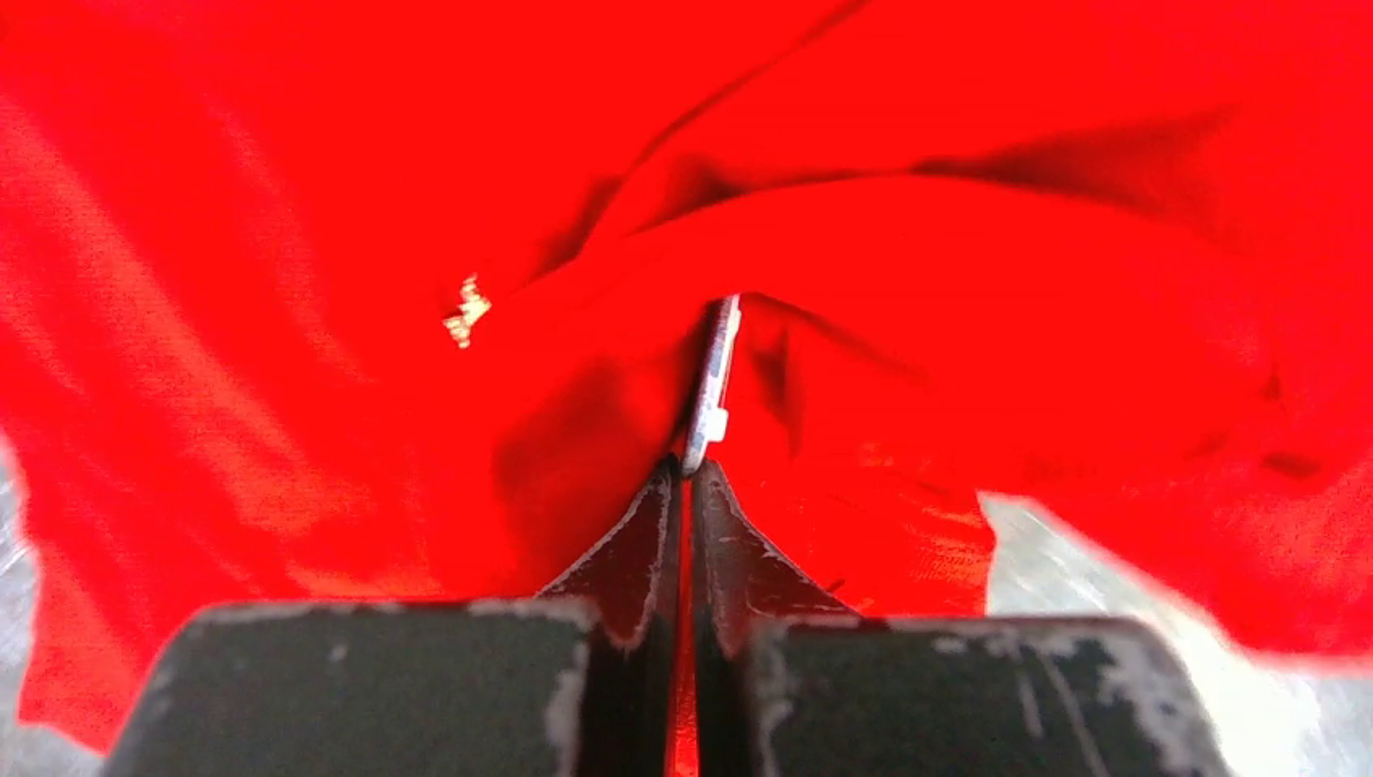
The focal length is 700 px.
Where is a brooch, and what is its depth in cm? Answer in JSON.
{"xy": [468, 311], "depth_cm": 15.6}
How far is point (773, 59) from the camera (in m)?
0.12
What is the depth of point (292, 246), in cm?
15.4
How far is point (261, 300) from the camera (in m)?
0.16
